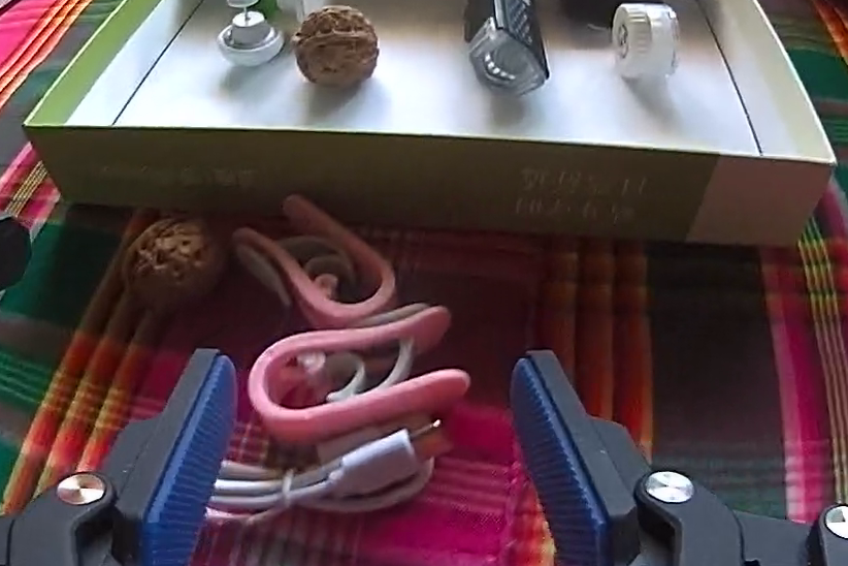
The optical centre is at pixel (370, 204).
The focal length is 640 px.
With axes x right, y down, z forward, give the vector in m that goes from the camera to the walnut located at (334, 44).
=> [-0.011, -0.054, 0.210]
